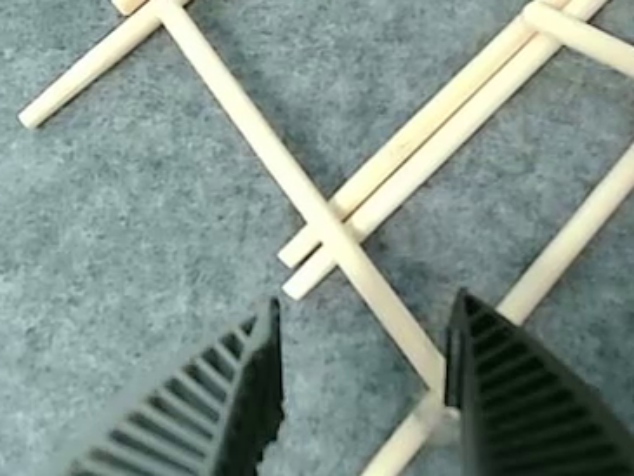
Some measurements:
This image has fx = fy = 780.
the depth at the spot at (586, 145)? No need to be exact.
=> Its depth is about 162mm.
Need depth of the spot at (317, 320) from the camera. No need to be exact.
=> Roughly 166mm.
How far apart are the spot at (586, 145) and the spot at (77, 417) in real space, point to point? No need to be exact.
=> It's about 122mm.
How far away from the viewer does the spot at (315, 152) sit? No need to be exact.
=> The camera is 173mm from the spot at (315, 152).
